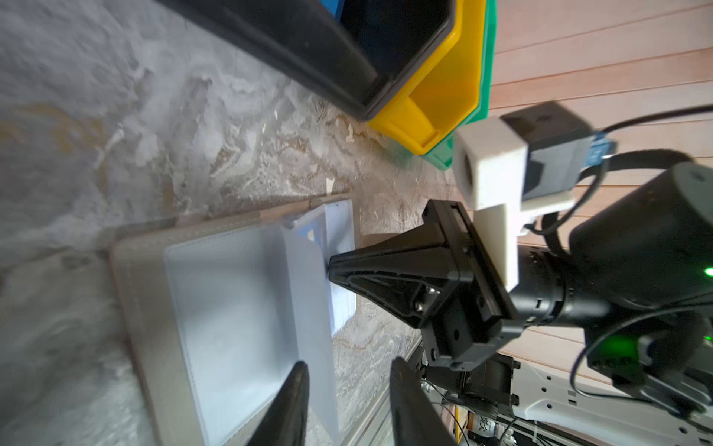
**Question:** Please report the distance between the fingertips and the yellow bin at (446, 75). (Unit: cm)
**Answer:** approx. 25.9 cm

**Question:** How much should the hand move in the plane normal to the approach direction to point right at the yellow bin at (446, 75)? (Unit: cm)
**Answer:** right 9.8 cm; up 10.5 cm

